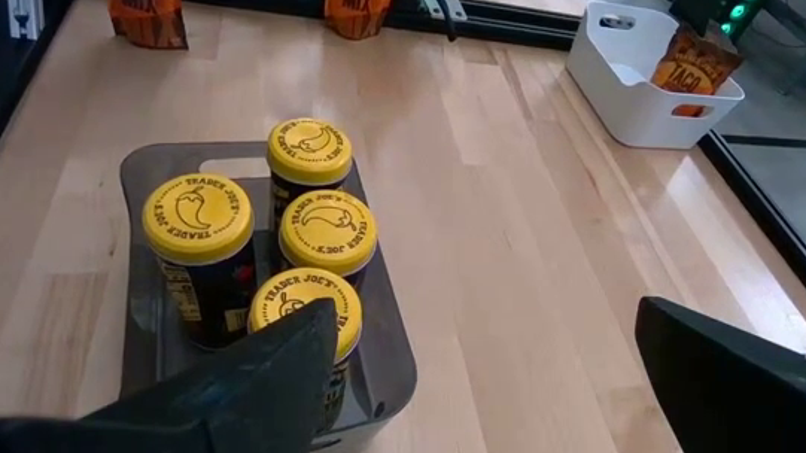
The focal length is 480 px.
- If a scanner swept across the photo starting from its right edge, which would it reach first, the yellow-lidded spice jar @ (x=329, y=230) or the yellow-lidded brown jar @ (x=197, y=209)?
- the yellow-lidded spice jar
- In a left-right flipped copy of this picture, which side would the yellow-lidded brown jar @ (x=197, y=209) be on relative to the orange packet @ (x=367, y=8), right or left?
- right
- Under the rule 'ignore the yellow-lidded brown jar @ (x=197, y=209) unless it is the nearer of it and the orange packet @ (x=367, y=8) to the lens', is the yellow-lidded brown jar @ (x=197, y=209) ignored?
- no
